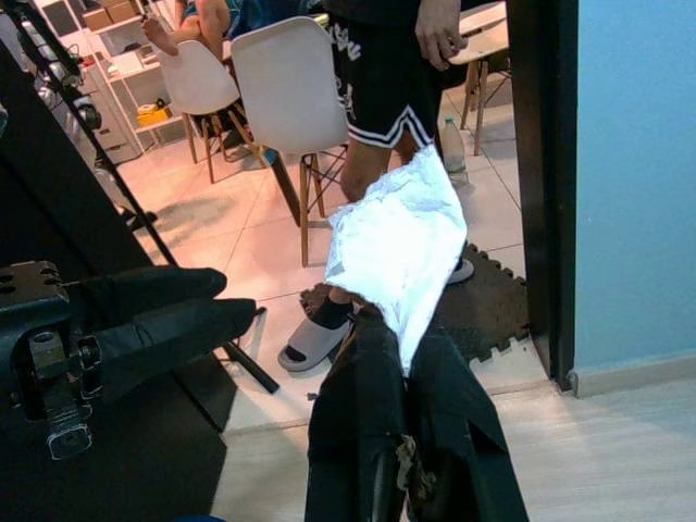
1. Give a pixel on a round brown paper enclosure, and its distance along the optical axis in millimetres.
No round brown paper enclosure visible.
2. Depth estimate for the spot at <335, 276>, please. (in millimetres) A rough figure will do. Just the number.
109
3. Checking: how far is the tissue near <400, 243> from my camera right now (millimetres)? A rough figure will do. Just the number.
105
